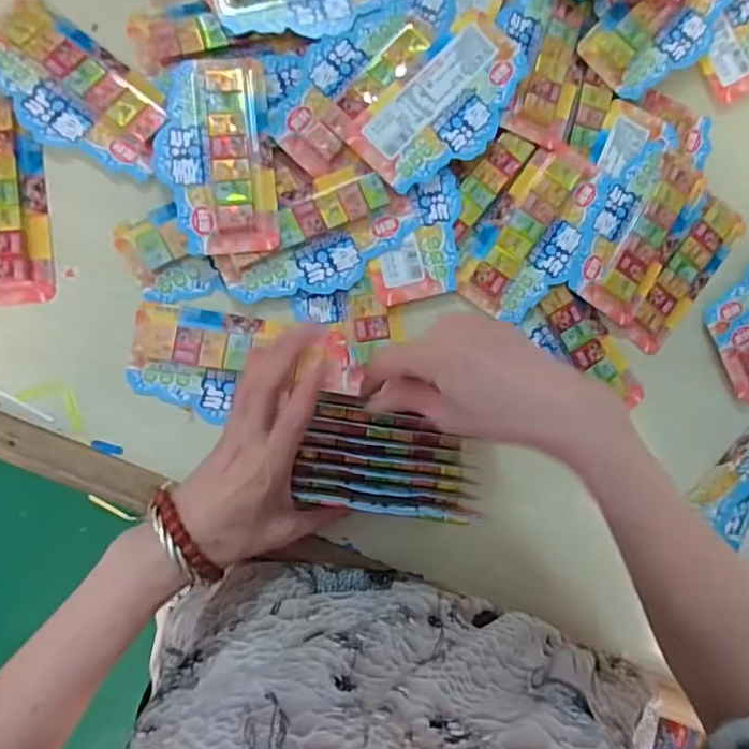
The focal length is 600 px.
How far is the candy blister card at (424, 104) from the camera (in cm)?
44.9
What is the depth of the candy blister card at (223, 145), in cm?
41.9
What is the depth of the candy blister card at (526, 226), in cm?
46.3
